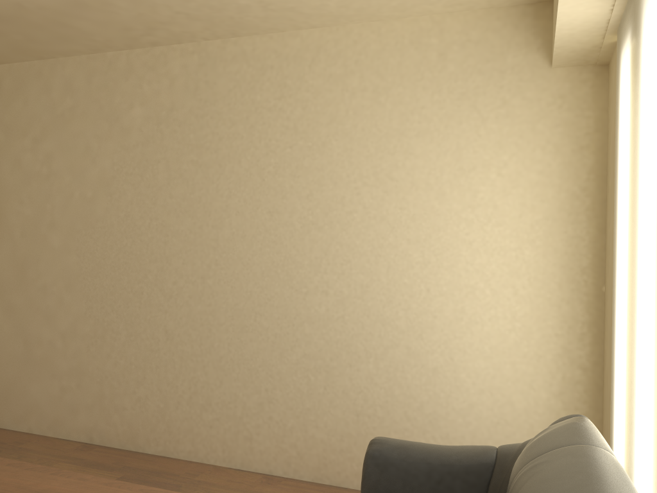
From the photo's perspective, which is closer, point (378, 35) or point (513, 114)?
point (513, 114)

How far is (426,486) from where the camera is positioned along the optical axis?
232cm

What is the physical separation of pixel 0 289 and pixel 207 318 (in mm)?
1965

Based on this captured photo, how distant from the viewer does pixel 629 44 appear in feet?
7.84

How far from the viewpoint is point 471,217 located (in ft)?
11.3

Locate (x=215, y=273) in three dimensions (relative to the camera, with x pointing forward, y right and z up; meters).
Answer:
(4.00, -0.79, -0.19)

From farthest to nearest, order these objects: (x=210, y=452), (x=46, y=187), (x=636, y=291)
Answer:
(x=46, y=187), (x=210, y=452), (x=636, y=291)

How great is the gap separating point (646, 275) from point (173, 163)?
127 inches

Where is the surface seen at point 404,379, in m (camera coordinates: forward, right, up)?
(3.52, 0.47, -0.82)

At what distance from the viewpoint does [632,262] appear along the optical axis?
2.19 meters

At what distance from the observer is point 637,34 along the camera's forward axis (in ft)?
7.25

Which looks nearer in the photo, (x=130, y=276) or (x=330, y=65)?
(x=330, y=65)

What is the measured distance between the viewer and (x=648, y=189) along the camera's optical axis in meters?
1.93

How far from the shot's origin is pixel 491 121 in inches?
135

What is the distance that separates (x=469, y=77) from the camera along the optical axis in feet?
11.4

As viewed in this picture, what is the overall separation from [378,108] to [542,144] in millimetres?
1028

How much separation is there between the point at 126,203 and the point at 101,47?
1.21 metres

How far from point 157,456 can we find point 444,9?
3.57 meters

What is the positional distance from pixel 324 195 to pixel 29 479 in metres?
2.27

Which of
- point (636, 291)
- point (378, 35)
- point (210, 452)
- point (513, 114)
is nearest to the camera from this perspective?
point (636, 291)

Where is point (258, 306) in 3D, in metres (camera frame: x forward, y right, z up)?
(3.88, -0.48, -0.41)

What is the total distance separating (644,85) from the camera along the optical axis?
2.04 meters

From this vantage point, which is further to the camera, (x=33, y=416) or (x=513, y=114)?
(x=33, y=416)
